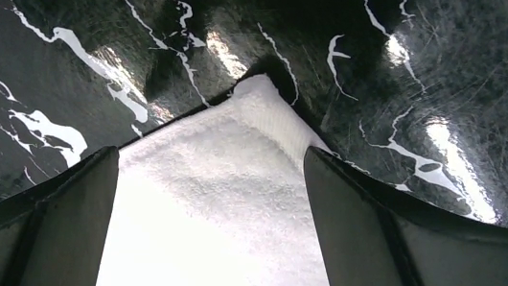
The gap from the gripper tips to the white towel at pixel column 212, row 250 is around 8.5 cm.
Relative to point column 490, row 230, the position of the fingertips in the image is higher.
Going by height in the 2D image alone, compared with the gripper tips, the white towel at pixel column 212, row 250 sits lower.
